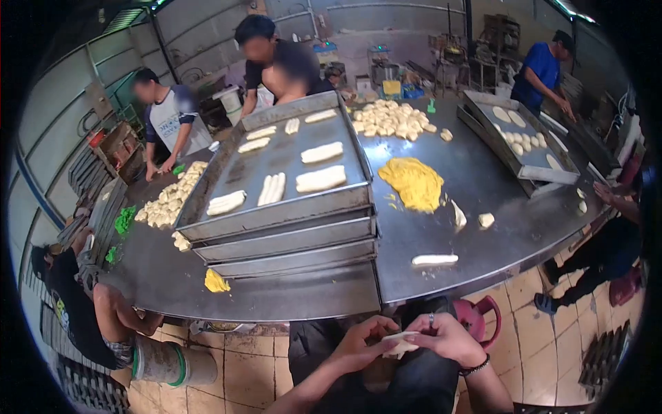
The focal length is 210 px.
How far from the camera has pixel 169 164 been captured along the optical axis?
3.341 ft

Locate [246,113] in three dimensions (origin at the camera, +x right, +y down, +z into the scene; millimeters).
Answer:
(-510, -589, 1089)

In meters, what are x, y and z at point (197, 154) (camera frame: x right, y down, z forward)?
(-0.889, -0.380, 1.158)

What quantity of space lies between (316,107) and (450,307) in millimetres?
830

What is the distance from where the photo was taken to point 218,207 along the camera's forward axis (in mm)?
432

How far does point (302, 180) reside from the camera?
428 mm

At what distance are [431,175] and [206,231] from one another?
0.624 meters

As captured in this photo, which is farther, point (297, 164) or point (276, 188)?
point (297, 164)

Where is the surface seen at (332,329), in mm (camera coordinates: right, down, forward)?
(2, 313, 503)

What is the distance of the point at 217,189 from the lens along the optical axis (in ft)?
1.696

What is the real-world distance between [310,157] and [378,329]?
0.397 metres

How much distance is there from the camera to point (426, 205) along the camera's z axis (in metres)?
0.556

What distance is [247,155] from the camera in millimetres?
612

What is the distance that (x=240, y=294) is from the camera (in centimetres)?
50.1

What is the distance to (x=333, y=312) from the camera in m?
0.442

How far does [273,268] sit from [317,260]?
0.103 m

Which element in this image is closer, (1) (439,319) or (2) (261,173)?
(1) (439,319)

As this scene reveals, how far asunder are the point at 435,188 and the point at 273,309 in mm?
561

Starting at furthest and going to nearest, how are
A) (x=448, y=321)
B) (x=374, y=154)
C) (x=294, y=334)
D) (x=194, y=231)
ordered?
(x=374, y=154) → (x=294, y=334) → (x=194, y=231) → (x=448, y=321)

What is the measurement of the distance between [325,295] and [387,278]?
147mm

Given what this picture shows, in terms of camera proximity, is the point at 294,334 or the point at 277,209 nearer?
the point at 277,209

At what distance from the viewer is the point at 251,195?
1.490 ft

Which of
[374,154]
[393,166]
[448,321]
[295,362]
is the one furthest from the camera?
[374,154]
